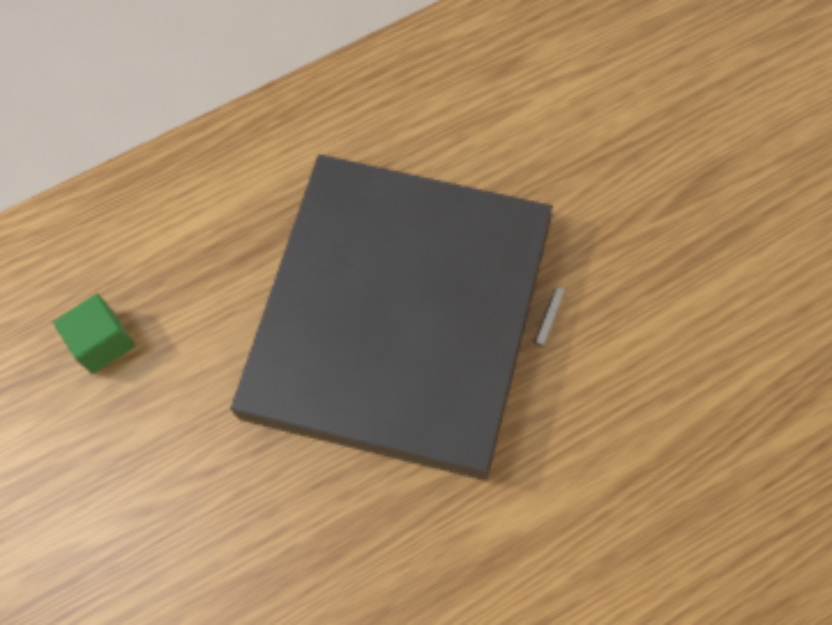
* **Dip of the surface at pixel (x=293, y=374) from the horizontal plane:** 0 deg
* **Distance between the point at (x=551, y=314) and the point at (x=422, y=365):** 0.088m
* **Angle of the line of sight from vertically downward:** 20 deg
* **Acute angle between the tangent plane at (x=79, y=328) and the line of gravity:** 90 deg
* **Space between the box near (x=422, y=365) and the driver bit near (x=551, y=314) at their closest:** 0.007m
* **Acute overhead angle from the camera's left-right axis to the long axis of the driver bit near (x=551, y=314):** 67 deg
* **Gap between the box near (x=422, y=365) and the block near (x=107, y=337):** 0.076m
